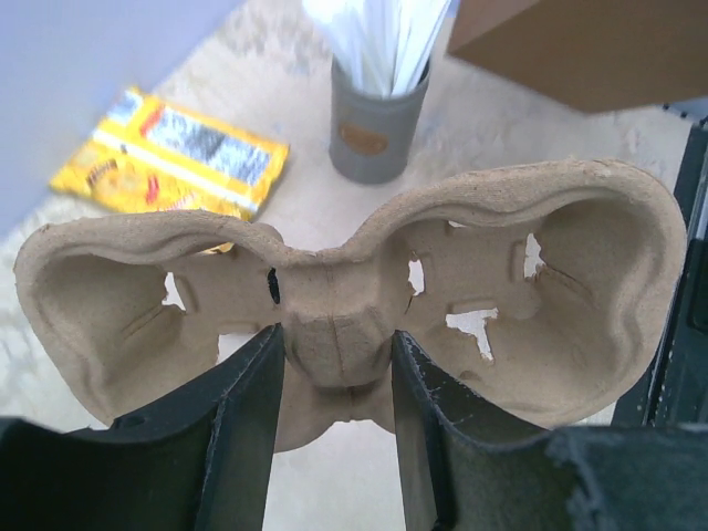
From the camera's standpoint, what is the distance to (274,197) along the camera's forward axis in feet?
1.784

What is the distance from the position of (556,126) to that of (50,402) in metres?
0.720

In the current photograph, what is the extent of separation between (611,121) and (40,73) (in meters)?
0.738

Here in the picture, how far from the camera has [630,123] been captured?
64.2 cm

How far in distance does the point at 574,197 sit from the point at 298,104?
551 mm

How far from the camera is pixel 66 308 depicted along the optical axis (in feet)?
0.484

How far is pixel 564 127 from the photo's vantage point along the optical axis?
2.061ft

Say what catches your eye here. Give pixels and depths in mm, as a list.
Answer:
- moulded cardboard two-cup carrier (344, 300): 135 mm
- yellow packet (172, 155): 520 mm

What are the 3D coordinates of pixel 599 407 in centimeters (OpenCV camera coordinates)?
(8.7, 5.1, 15.7)

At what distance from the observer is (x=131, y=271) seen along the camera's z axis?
0.528 ft

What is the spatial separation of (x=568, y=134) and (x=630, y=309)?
0.573m

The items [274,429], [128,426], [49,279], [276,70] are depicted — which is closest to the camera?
[128,426]

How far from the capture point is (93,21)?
0.474 metres

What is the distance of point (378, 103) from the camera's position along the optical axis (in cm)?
42.3

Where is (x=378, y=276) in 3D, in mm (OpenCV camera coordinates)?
(6, 2, 136)

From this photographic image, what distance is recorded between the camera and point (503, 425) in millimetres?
74

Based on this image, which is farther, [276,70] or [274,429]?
[276,70]

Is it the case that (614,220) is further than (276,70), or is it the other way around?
(276,70)
